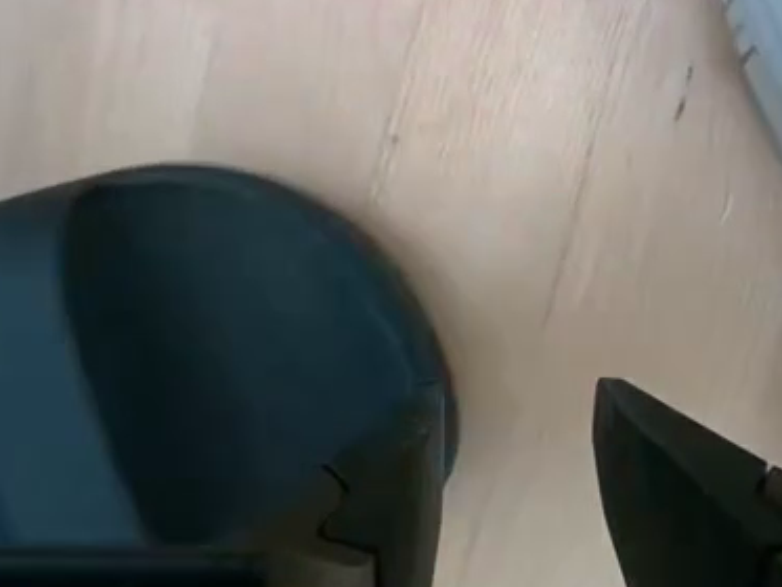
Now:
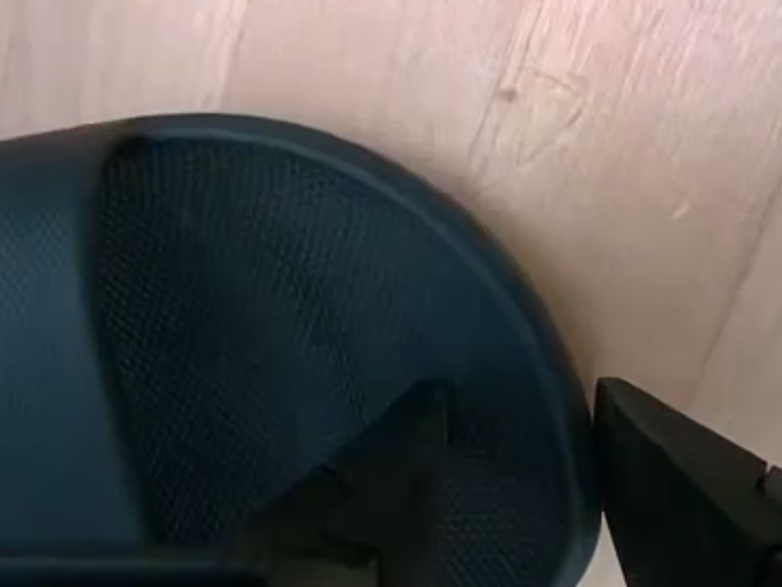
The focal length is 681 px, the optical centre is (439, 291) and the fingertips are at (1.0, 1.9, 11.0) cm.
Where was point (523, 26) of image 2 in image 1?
[401, 90]
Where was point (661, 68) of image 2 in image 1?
[496, 113]
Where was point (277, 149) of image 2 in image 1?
[215, 190]
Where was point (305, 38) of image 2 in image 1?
[247, 103]
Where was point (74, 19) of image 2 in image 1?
[74, 99]
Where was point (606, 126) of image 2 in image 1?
[462, 156]
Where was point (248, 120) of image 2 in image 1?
[192, 169]
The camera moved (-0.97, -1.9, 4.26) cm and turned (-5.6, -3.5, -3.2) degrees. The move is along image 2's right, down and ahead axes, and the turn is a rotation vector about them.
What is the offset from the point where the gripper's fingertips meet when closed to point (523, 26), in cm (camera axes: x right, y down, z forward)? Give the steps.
Match in image 1: (401, 90)
Lens distortion: small
Corrected for the turn = (401, 90) rotated by (5.6, 3.5, 3.2) degrees = (456, 15)
Disparity in x = 456 − 523 = -67 px
Pixels from centre = 456 − 439 = 17 px
Depth = (focal length × move right − pixels from centre × move ahead) / disparity = (681 × (-0.97) − 17 × 4.26) / (-67) = (-660.57 − 72.42) / (-67) = -732.99 / (-67) = 10.9 cm
Right of the camera = (x − centre x) × depth / focal length = (523 − 439) × 10.9 / 681 = 1.3 cm
Down from the camera = (y − centre y) × depth / focal length = (26 − 291) × 10.9 / 681 = -4.2 cm
Offset = (right, down, depth) − fingertips = (1.3, -4.2, 10.9) − (1.0, 1.9, 11.0) = (0.3, -6.1, -0.1) cm
Would the fingertips close on that exact spot? no
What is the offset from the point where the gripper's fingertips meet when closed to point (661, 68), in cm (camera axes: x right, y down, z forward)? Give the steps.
Match in image 1: (496, 113)
Lens distortion: small
Corrected for the turn = (496, 113) rotated by (5.6, 3.5, 3.2) degrees = (553, 43)
Disparity in x = 553 − 661 = -108 px
Pixels from centre = 553 − 439 = 114 px
Depth = (focal length × move right − pixels from centre × move ahead) / disparity = (681 × (-0.97) − 114 × 4.26) / (-108) = (-660.57 − 485.64) / (-108) = -1146.21 / (-108) = 10.6 cm
Right of the camera = (x − centre x) × depth / focal length = (661 − 439) × 10.6 / 681 = 3.5 cm
Down from the camera = (y − centre y) × depth / focal length = (68 − 291) × 10.6 / 681 = -3.5 cm
Offset = (right, down, depth) − fingertips = (3.5, -3.5, 10.6) − (1.0, 1.9, 11.0) = (2.5, -5.4, -0.4) cm
Would the fingertips close on that exact spot? no
